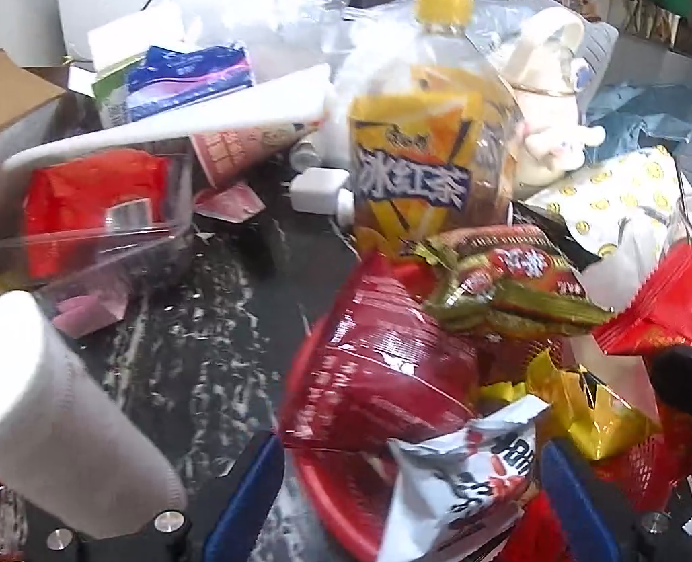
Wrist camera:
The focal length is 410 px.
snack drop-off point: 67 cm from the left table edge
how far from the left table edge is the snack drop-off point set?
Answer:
67 cm
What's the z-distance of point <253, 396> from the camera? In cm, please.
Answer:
23.8 cm
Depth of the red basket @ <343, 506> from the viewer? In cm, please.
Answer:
13.2 cm
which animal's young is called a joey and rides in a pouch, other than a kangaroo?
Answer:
a wallaby
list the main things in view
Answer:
A drink bottle, a red basket of wrapped snacks, a clear plastic tray, a white roll, a paper cup and some plastic bags on a dark table.
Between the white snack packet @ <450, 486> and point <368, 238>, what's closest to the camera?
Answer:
The white snack packet @ <450, 486>
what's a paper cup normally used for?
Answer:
It's normally used for holding a drink, usually just once.
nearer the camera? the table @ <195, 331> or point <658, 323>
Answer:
Point <658, 323>
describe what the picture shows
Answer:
A cluttered dark table with packaged snacks in a basket, a bottled drink and assorted packaging, seen from between two blue-padded gripper fingers.
